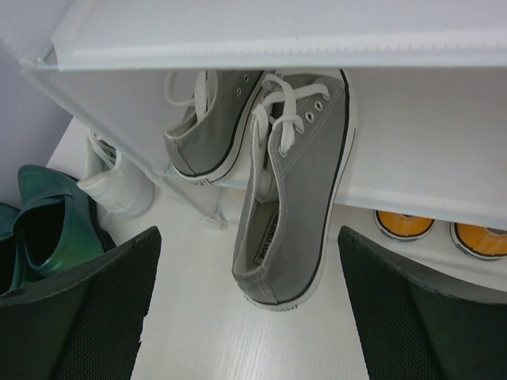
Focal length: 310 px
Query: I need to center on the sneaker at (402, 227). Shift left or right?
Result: Going by the photo, right.
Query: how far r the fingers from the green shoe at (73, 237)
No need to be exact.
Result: 36 cm, roughly.
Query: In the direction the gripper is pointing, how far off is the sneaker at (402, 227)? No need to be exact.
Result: 10 cm from the fingertips.
